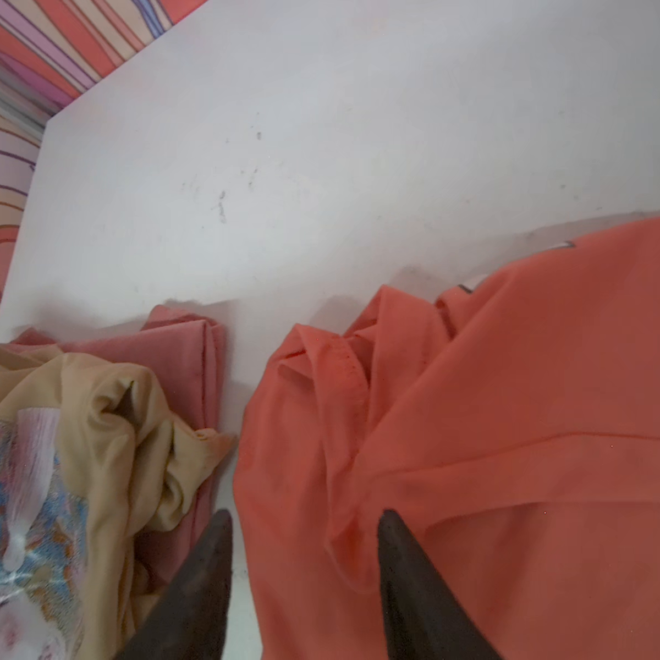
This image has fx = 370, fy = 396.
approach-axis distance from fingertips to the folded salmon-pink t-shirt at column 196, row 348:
105 millimetres
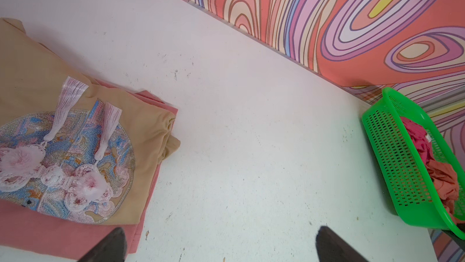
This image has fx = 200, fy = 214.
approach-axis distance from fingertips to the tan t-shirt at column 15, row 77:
156 millimetres
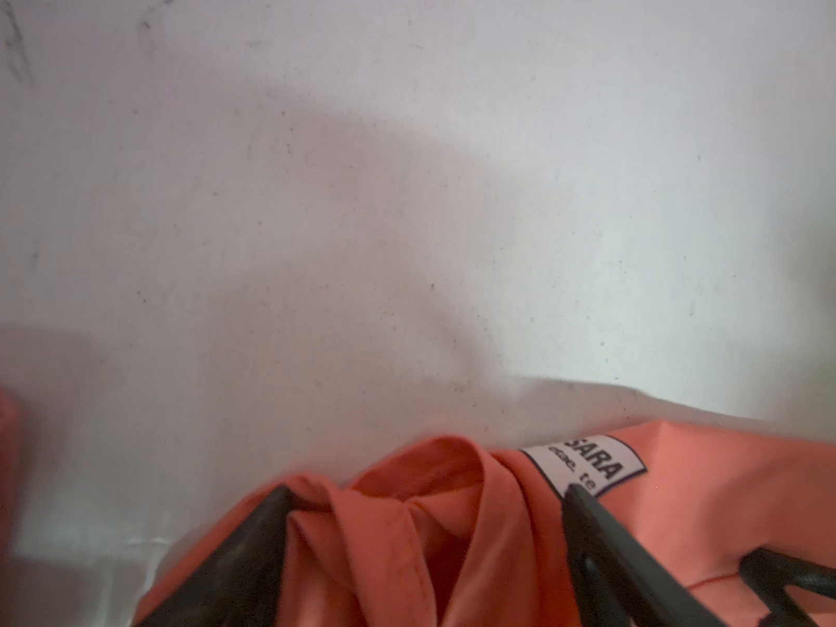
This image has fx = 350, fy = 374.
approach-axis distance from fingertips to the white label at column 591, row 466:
18 millimetres
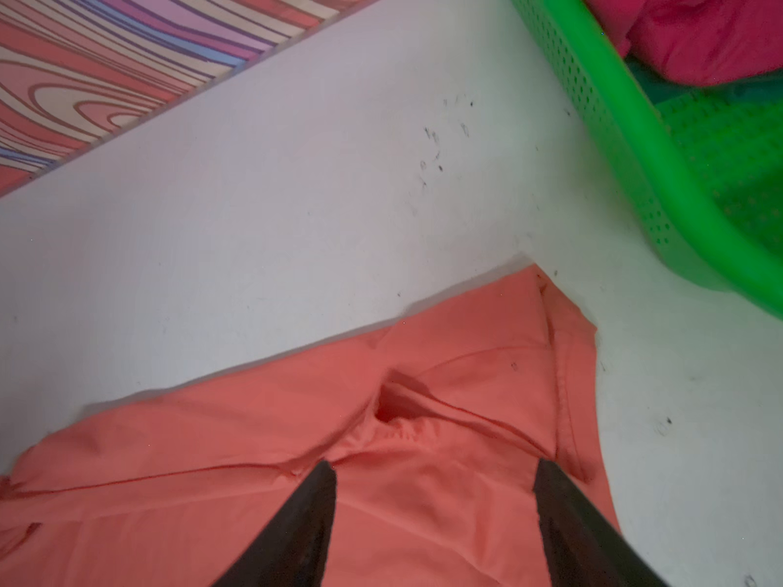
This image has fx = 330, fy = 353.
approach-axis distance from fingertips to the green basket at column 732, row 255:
36 millimetres
